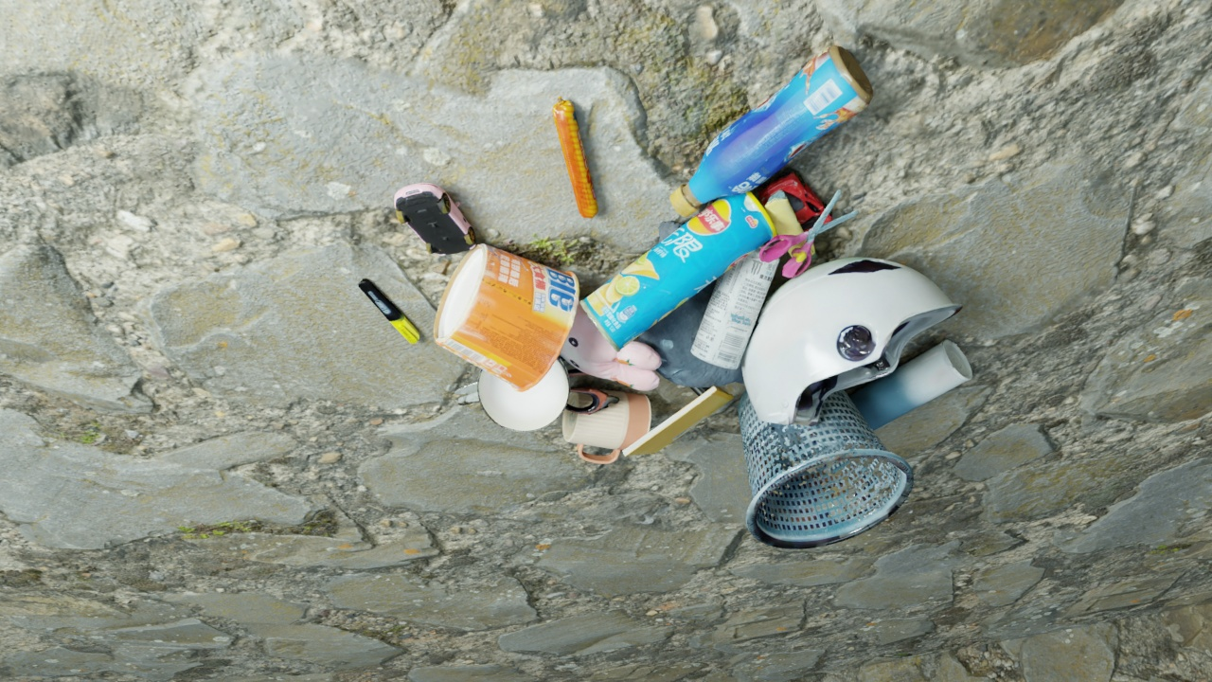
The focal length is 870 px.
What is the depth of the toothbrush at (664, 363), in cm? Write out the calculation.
Opposite edges: (640, 338), (705, 390)
True span parallel to the image plane: about 11.3 cm
Span in pixels = sqrt((705 - 640)^2 + (390 - 338)^2) = 83 px
Depth = focal length * true span / span in pixels = 870 * 11.3 / 83 = 118.4 cm
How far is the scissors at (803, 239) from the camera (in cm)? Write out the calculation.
Opposite edges: (758, 256), (841, 193)
True span parallel to the image plane: about 11.1 cm
Span in pixels = sqrt((841 - 758)^2 + (256 - 193)^2) = 104 px
Depth = focal length * true span / span in pixels = 870 * 11.1 / 104 = 92.9 cm
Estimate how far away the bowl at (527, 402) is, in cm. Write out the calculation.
Opposite edges: (477, 392), (569, 392)
True span parallel to the image plane: about 11.8 cm
Span in pixels = 569 - 477 = 92 px
Depth = focal length * true span / span in pixels = 870 * 11.8 / 92 = 111.6 cm
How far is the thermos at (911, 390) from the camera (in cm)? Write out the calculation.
Opposite edges: (861, 414), (965, 355)
True span parallel to the image plane: about 17.4 cm
Span in pixels = sqrt((965 - 861)^2 + (414 - 355)^2) = 120 px
Depth = focal length * true span / span in pixels = 870 * 17.4 / 120 = 126.1 cm
